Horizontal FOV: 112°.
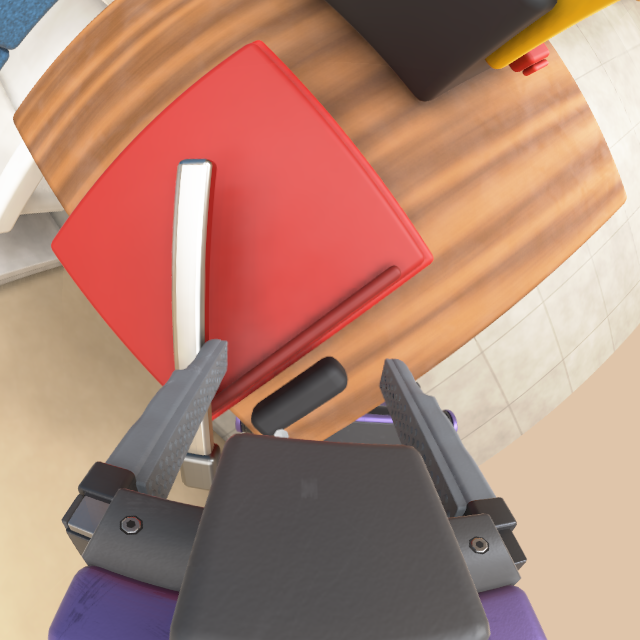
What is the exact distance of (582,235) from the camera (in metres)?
0.304

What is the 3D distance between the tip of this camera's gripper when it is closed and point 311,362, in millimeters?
176

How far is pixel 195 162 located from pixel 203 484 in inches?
7.28

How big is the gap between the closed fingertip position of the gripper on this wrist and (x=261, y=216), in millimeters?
90

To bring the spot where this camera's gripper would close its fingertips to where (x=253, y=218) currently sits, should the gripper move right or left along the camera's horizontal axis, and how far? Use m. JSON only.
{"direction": "left", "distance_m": 0.032}

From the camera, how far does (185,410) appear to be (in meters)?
0.100

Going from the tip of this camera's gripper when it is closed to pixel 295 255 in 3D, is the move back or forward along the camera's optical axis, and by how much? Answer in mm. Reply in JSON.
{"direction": "forward", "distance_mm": 26}

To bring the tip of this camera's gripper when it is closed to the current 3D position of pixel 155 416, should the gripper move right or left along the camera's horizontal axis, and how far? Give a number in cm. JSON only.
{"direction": "left", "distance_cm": 4.5}

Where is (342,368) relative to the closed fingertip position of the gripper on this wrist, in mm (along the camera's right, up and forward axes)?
(22, -9, 47)

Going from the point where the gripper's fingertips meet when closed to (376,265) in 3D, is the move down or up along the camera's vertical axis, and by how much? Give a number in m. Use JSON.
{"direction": "up", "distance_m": 0.056}

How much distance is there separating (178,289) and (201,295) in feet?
0.039

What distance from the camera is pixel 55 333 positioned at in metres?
0.819

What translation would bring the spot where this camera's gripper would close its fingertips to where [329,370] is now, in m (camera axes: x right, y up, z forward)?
(0.013, -0.009, 0.037)

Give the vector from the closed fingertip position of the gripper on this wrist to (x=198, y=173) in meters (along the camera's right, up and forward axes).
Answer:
(-0.047, 0.089, -0.035)

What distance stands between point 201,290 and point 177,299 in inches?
0.52

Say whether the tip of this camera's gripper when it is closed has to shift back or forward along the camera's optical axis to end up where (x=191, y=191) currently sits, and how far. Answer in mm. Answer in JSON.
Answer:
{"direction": "back", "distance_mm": 33}

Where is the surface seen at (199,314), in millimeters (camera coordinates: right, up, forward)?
(-59, 3, 153)

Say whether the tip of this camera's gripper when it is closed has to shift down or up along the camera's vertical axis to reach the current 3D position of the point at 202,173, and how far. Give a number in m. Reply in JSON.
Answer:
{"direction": "up", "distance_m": 0.089}

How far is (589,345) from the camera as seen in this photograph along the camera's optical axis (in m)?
1.232

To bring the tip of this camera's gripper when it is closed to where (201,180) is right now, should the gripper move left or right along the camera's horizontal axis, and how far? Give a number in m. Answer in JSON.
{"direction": "left", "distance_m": 0.046}
